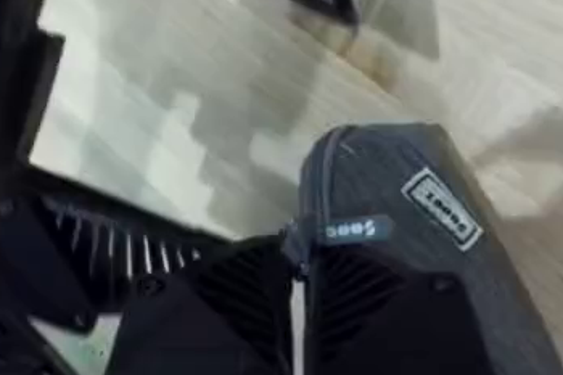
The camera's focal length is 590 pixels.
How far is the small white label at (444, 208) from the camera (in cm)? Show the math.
Physical size ≈ 3.6 cm
Edges: (413, 177), (476, 241)
Size in pixels = √((476 - 413)² + (241 - 177)²) = 90 px
Distance from the camera = focal length × physical size / size in pixels = 590 × 3.6 / 90 = 23.6 cm
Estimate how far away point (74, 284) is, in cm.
20.1
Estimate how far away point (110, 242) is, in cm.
21.2
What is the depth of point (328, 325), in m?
0.162
